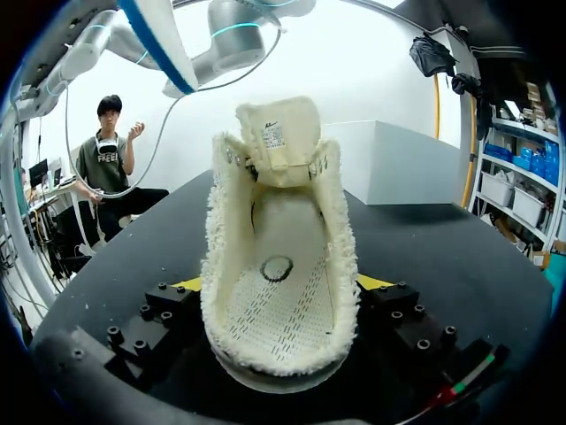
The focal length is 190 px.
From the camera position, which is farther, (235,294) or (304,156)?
(304,156)

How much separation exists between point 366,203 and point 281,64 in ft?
4.92

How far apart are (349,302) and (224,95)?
1649 millimetres

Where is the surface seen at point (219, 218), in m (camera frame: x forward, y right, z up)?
(0.090, -0.032, -0.004)

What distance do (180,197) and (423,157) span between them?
1.536ft

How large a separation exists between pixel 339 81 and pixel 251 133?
1.58 m

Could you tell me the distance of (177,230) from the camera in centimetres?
19.7

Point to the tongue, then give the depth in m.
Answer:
(278,133), 0.150 m

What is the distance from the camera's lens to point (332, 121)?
4.567 ft

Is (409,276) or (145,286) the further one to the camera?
(409,276)

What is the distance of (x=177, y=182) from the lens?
60.62 inches

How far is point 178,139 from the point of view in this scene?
1384 mm

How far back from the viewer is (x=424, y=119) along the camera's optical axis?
4.175 ft

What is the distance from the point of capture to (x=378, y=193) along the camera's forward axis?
28.9 cm

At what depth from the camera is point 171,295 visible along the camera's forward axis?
0.229ft

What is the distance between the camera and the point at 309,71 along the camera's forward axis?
121.5 cm

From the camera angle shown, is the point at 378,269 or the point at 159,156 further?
the point at 159,156

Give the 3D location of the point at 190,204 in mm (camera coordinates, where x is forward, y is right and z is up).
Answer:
(281, -154, 11)
